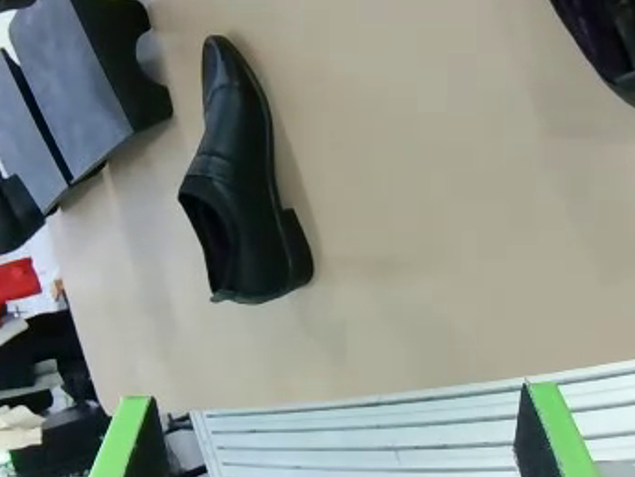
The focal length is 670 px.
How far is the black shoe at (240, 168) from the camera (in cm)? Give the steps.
Real span: about 9.1 cm
Opposite edges: (182, 185), (273, 159)
Apparent span = sqrt((273 - 182)^2 + (185 - 159)^2) = 95 px
Depth = focal length * real span / apparent span = 670 * 9.1 / 95 = 64.2 cm
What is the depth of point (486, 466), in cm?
70.0
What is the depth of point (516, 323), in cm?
48.6
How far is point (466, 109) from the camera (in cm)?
48.7
